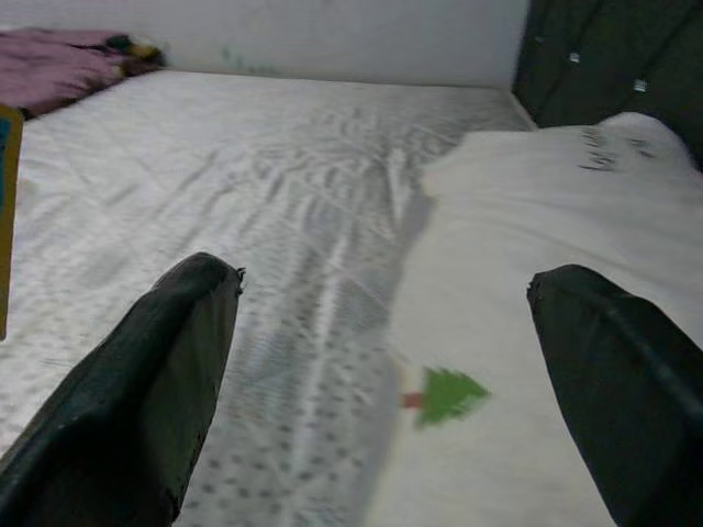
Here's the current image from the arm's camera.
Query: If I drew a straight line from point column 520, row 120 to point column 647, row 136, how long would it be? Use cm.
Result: ~60.5 centimeters
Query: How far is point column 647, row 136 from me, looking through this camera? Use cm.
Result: About 47.1 centimeters from the camera.
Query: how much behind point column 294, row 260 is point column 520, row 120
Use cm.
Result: By about 47.3 centimeters.
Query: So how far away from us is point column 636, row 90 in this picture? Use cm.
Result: Roughly 60.8 centimeters.
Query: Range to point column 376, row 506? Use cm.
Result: 25.1 centimeters from the camera.
